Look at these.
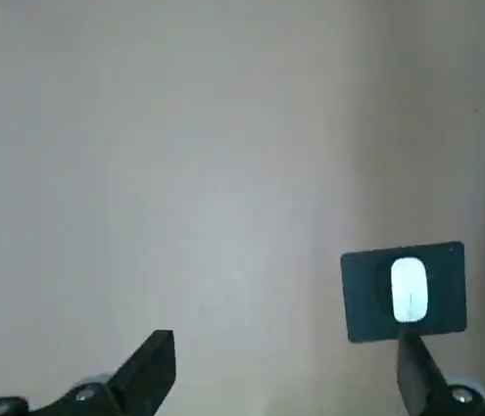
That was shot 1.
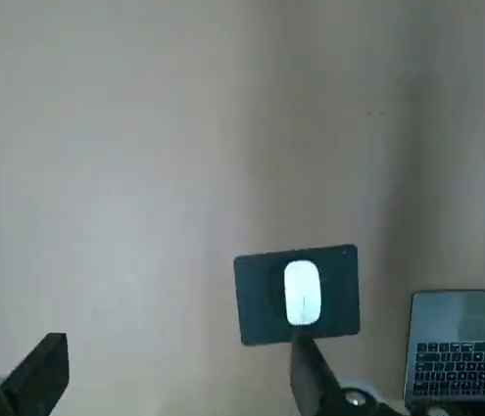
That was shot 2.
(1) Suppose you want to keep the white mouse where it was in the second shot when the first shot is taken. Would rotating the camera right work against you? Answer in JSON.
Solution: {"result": "no"}
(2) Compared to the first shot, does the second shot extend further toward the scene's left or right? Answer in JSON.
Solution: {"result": "right"}
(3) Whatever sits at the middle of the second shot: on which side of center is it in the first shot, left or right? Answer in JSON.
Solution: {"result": "right"}
